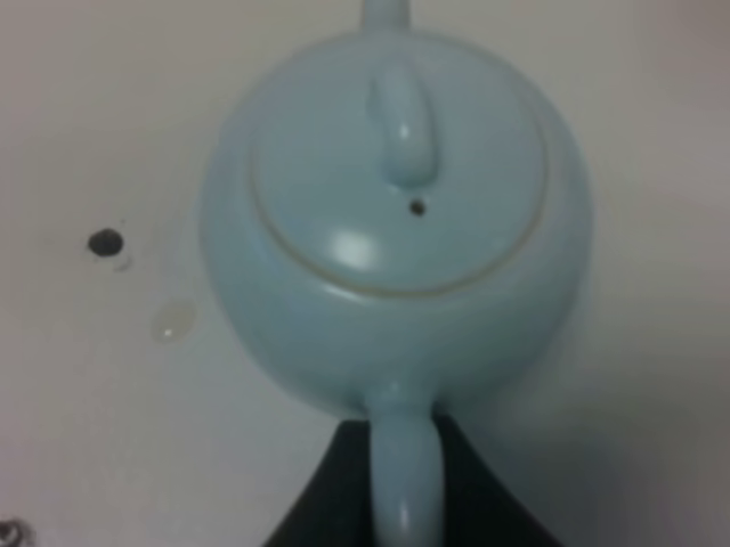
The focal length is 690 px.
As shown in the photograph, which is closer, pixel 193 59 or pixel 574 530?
pixel 574 530

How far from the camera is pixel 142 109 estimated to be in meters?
0.195

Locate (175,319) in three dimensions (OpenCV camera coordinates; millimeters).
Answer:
(-48, 11, 174)

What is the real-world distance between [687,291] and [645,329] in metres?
0.017

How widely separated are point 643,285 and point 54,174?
159 millimetres

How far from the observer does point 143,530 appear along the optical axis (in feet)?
0.516

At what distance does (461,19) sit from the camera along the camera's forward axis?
0.695 ft

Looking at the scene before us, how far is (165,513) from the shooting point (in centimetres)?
15.9

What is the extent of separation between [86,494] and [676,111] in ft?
0.613

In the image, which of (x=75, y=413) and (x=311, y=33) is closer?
(x=75, y=413)

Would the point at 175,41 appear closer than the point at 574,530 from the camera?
No

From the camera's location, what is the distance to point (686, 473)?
16.7 cm

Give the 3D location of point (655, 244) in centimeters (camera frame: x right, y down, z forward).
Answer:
(7.7, -0.8, 18.8)

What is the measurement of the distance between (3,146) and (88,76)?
0.030 m

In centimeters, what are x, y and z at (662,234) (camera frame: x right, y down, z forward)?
(7.9, -1.1, 18.9)

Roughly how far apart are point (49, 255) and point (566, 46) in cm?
15.7

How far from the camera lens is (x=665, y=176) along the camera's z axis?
7.68 inches

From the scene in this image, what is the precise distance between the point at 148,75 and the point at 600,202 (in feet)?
0.431

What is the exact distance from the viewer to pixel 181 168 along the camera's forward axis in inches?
7.44

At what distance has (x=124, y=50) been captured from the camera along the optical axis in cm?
20.2

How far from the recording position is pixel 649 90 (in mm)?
205
